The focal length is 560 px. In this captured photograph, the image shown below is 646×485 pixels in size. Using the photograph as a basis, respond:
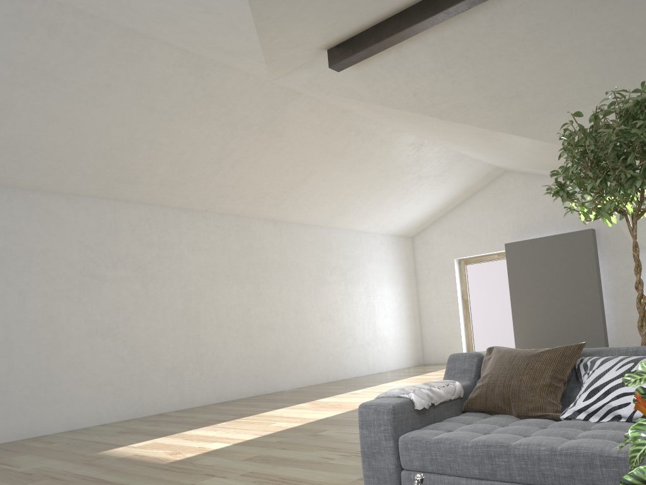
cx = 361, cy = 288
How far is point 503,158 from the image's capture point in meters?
8.95

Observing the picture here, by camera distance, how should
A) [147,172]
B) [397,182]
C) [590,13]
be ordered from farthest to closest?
[397,182] > [147,172] > [590,13]

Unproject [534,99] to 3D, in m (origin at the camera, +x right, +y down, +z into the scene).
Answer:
(1.80, -1.98, 5.84)

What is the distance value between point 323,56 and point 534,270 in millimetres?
6045

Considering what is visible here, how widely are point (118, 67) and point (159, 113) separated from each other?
2.55ft

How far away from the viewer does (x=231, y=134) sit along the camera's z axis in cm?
680

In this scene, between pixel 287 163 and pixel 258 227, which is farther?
pixel 258 227

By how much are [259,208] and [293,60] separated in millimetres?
3416

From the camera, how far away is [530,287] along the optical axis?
10.2 m

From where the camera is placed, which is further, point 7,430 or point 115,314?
point 115,314

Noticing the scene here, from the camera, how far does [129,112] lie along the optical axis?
5.86 m

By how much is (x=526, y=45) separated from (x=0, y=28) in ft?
14.8

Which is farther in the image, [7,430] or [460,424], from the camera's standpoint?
[7,430]

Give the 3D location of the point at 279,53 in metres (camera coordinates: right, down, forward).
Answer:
(-0.74, -2.12, 5.03)

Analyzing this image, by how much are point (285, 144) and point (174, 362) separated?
129 inches

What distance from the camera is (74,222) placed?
6.71 metres

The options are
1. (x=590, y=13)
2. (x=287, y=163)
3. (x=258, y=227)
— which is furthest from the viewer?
(x=258, y=227)

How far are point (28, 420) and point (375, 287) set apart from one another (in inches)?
255

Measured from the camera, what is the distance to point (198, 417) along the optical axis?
658 centimetres

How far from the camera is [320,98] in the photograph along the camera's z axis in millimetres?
6669

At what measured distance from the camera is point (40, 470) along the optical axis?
14.2 ft

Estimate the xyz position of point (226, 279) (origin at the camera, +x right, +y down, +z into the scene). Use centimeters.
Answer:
(-201, -14, 834)

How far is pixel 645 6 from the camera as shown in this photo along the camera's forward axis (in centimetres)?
464
